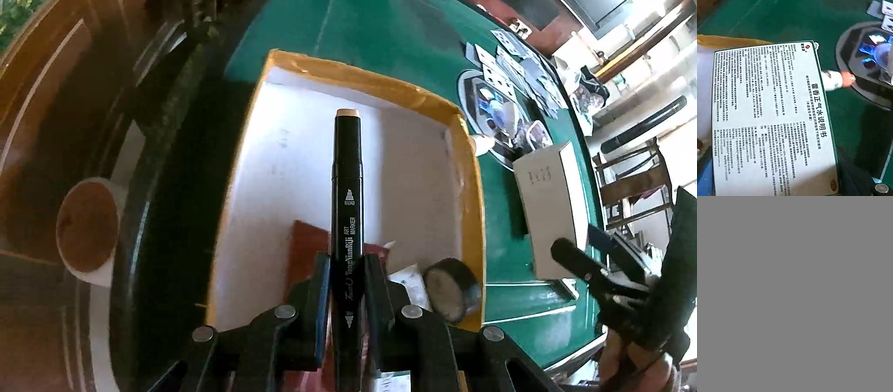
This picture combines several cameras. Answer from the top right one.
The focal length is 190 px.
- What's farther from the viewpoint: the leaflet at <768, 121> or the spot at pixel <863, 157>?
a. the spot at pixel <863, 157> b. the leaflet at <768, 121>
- a
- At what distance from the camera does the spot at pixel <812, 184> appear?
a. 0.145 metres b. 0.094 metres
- b
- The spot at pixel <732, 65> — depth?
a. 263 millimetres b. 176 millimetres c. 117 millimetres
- c
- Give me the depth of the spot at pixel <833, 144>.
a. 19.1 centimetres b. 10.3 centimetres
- b
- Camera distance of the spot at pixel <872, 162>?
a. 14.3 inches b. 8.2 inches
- b
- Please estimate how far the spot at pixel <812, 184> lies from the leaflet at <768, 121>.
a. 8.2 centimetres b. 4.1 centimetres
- b
